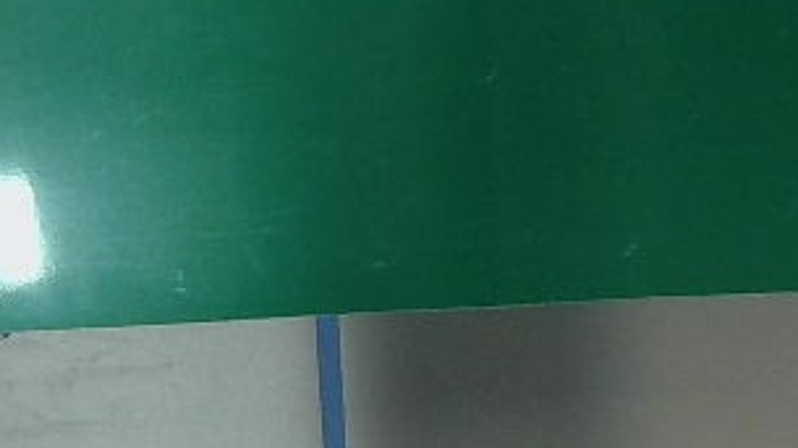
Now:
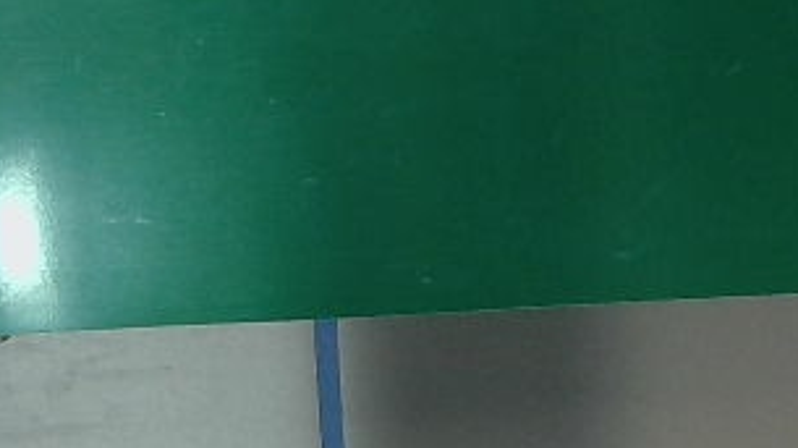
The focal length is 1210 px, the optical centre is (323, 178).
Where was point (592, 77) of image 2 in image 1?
[595, 73]
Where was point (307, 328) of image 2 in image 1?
[309, 325]
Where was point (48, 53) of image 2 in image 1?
[49, 49]
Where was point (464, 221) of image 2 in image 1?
[466, 218]
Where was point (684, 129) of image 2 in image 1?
[687, 126]
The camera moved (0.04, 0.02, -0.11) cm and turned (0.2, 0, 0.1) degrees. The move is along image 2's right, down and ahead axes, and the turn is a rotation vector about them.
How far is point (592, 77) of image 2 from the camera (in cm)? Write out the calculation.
In image 1: (595, 73)
Lens distortion: small
Without the rotation = (595, 73) rotated by (-0.2, 0, -0.1) degrees = (595, 77)
Shift in x = 595 − 592 = 3 px, too small to triangulate
Estimated depth ≈ 44.4 cm
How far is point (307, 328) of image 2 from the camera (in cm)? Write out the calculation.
In image 1: (309, 325)
Lens distortion: small
Without the rotation = (309, 325) rotated by (-0.2, 0, -0.1) degrees = (309, 329)
Shift in x = 309 − 307 = 2 px, too small to triangulate
Estimated depth ≈ 51.7 cm
